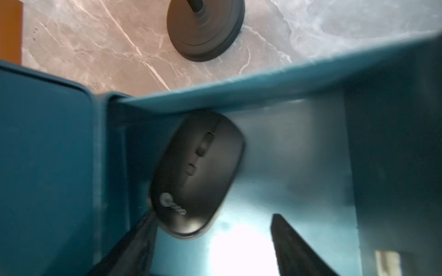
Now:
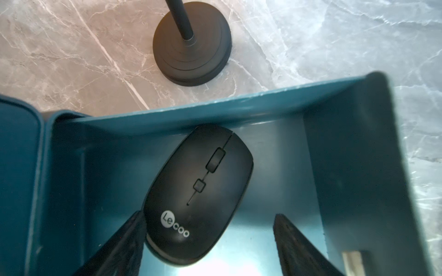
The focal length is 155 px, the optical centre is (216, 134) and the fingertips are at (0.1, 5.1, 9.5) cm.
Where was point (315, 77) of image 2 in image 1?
[344, 32]
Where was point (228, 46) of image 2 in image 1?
[240, 12]
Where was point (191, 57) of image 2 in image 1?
[202, 30]
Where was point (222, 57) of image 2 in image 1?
[234, 24]
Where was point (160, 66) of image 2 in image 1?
[175, 44]
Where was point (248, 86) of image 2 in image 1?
[263, 53]
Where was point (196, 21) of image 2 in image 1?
out of view
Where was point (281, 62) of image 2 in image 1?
[301, 20]
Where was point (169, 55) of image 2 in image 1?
[182, 31]
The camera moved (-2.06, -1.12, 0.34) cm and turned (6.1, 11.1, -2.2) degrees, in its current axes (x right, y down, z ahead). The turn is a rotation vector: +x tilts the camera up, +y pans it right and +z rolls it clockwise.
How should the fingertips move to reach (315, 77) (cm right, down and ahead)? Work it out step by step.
Match in image 1: (344, 32)
Lens distortion: small
Corrected for the turn = (344, 32) rotated by (-6.1, -11.1, 2.2) degrees = (298, 68)
Shift in x = 298 - 315 = -17 px
Pixels from centre = 298 - 216 = 82 px
Depth = (focal length × move right - pixels from centre × move ahead) / shift = (155 × (-2.06) - 82 × 0.34) / (-17) = (-319.3 - 27.88) / (-17) = -347.18 / (-17) = 20.4 cm
Right of the camera ≈ 13.1 cm
Down from the camera ≈ -7.0 cm
Offset = (right, down, depth) - fingertips = (13.1, -7.0, 20.4) - (0.1, 5.1, 9.5) = (13.0, -12.1, 10.9) cm
Is that point where the fingertips would close? no
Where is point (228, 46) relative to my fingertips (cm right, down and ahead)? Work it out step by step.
Match in image 1: (240, 12)
Lens distortion: small
Corrected for the turn = (240, 12) rotated by (-6.1, -11.1, 2.2) degrees = (213, 38)
Shift in x = 213 - 228 = -15 px
Pixels from centre = 213 - 216 = -3 px
Depth = (focal length × move right - pixels from centre × move ahead) / shift = (155 × (-2.06) - (-3) × 0.34) / (-15) = (-319.3 - (-1.02)) / (-15) = -318.28 / (-15) = 21.2 cm
Right of the camera ≈ 1.7 cm
Down from the camera ≈ -11.3 cm
Offset = (right, down, depth) - fingertips = (1.7, -11.3, 21.2) - (0.1, 5.1, 9.5) = (1.6, -16.4, 11.7) cm
Is that point where the fingertips would close? no
